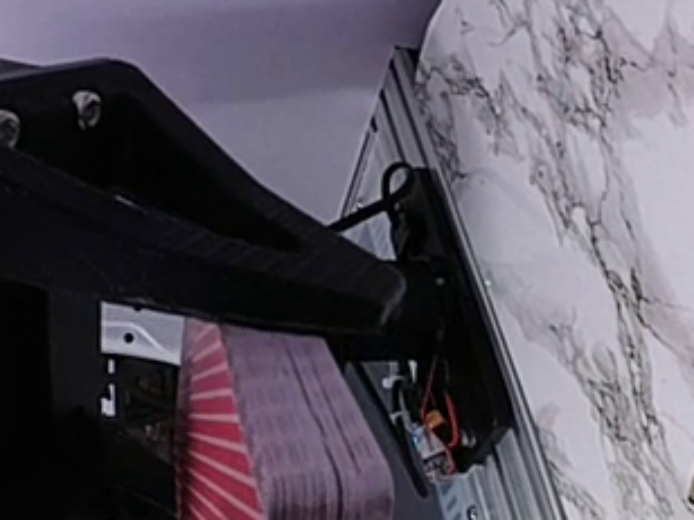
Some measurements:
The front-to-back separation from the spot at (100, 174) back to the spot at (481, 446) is 27.9 cm.
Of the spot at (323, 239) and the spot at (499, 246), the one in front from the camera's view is the spot at (323, 239).
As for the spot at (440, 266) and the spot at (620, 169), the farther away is the spot at (440, 266).
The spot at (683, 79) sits 27.0 cm from the camera.
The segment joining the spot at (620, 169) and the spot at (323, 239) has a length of 22.9 cm.
